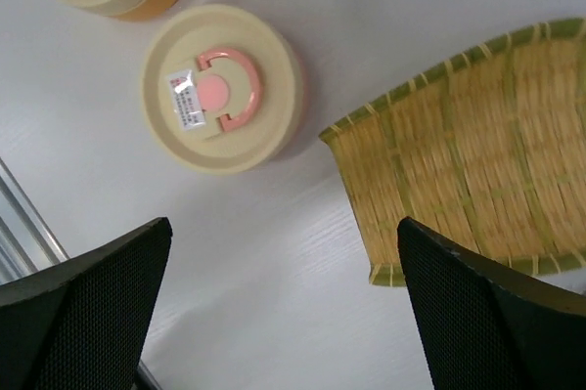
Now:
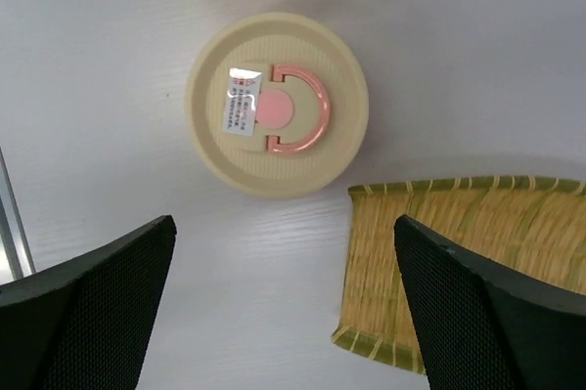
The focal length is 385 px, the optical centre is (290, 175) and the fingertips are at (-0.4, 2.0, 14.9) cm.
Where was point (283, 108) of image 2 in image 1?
[220, 88]
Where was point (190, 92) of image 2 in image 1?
[145, 111]
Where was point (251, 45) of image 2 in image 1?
[175, 49]
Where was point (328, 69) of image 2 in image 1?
[241, 38]
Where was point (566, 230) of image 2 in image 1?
[554, 81]
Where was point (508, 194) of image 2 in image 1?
[470, 72]
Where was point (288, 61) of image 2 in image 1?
[207, 48]
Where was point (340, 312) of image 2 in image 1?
[367, 253]
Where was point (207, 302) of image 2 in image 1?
[255, 295]
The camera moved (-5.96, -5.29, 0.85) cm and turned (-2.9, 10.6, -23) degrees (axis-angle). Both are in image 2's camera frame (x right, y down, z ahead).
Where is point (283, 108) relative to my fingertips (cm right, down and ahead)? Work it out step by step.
In image 1: (220, 88)
Lens distortion: small
Corrected for the turn = (220, 88) rotated by (2.9, -10.6, 23) degrees = (190, 27)
Parallax in x = 190 - 283 = -93 px
Pixels from centre = 190 - 290 = -100 px
Depth = (focal length * move right - pixels from centre * move ahead) / parallax = (385 * (-5.96) - (-100) * 0.85) / (-93) = (-2294.6 - (-85)) / (-93) = -2209.6 / (-93) = 23.8 cm
Right of the camera = (x - centre x) * depth / focal length = (283 - 290) * 23.8 / 385 = -0.4 cm
Down from the camera = (y - centre y) * depth / focal length = (108 - 175) * 23.8 / 385 = -4.1 cm
From the fingertips = (right, down, depth) - fingertips = (-0.4, -4.1, 23.8) - (-0.4, 2.0, 14.9) = (0.0, -6.1, 8.9) cm
Between the fingers? no
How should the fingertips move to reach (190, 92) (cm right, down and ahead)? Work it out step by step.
In image 1: (145, 111)
Lens distortion: small
Corrected for the turn = (145, 111) rotated by (2.9, -10.6, 23) degrees = (102, 13)
Parallax in x = 102 - 190 = -88 px
Pixels from centre = 102 - 290 = -188 px
Depth = (focal length * move right - pixels from centre * move ahead) / parallax = (385 * (-5.96) - (-188) * 0.85) / (-88) = (-2294.6 - (-159.8)) / (-88) = -2134.8 / (-88) = 24.3 cm
Right of the camera = (x - centre x) * depth / focal length = (190 - 290) * 24.3 / 385 = -6.3 cm
Down from the camera = (y - centre y) * depth / focal length = (92 - 175) * 24.3 / 385 = -5.2 cm
From the fingertips = (right, down, depth) - fingertips = (-6.3, -5.2, 24.3) - (-0.4, 2.0, 14.9) = (-5.9, -7.2, 9.4) cm
Between the fingers? no
